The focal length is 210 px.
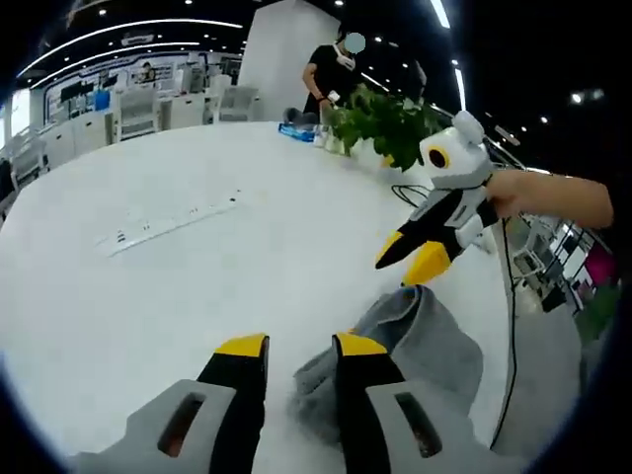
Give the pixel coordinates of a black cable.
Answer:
(513, 321)

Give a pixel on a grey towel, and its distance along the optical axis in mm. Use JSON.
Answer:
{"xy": [427, 338], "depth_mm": 159}

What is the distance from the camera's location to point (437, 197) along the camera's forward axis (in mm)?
215

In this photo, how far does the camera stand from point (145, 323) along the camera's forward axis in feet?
0.50

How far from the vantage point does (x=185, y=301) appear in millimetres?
187

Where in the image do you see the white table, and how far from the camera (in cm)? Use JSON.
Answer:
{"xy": [148, 296], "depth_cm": 17.3}

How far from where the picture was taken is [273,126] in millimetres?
870

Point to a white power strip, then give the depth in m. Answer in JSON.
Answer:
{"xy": [168, 222], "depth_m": 0.262}

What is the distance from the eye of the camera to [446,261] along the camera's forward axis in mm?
165

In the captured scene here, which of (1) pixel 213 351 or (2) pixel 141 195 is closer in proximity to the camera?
(1) pixel 213 351

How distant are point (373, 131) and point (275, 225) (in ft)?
1.49

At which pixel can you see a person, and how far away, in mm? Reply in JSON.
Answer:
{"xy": [331, 74], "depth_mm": 1110}

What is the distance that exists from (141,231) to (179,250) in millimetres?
80

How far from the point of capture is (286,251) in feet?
0.93

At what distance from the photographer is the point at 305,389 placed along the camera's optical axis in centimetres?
14.6

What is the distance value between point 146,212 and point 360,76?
5.097 ft

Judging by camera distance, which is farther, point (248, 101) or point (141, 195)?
point (248, 101)

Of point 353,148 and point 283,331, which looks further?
point 353,148

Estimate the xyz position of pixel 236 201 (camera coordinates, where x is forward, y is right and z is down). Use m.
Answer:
(0.341, -0.123, -0.066)

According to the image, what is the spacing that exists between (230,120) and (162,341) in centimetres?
272.2

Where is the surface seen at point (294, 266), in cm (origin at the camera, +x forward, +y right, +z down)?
(26.8, -1.7, 3.3)

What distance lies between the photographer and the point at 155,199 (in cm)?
29.0

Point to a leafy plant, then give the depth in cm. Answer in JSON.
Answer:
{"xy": [381, 118], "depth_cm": 52.4}
